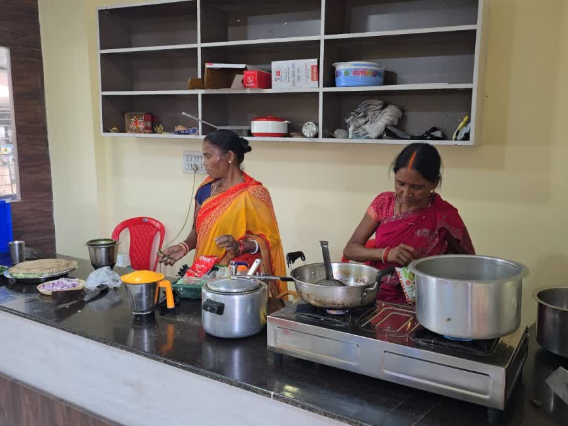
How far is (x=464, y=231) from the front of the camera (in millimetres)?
1935

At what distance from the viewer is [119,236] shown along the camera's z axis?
3529 mm

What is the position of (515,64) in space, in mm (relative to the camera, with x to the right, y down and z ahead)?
(1076, -692, 2257)

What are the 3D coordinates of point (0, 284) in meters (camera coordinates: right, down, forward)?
(-1.10, 0.28, 2.05)

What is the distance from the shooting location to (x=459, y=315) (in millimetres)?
1005

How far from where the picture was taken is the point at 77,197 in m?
3.62

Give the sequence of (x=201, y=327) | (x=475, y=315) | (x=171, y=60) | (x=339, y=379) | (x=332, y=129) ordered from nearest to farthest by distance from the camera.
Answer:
(x=475, y=315) → (x=339, y=379) → (x=201, y=327) → (x=332, y=129) → (x=171, y=60)

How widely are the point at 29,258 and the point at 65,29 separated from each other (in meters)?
1.69

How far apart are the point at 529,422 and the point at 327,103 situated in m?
1.85

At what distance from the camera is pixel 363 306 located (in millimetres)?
1253

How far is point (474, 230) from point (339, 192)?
29.7 inches

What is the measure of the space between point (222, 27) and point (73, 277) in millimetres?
1651

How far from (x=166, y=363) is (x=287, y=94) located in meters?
1.88

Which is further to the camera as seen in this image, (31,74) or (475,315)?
(31,74)

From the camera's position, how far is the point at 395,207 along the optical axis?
201 centimetres

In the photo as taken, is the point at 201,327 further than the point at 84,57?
No

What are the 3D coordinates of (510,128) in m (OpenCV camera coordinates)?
(1.07, -0.40, 2.30)

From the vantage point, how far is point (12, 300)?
6.12ft

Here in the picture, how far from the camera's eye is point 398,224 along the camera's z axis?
6.42ft

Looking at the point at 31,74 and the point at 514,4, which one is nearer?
the point at 514,4

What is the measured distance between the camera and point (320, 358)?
3.92 ft

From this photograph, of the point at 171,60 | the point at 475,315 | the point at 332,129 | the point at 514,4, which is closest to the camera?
the point at 475,315

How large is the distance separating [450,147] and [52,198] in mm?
2627
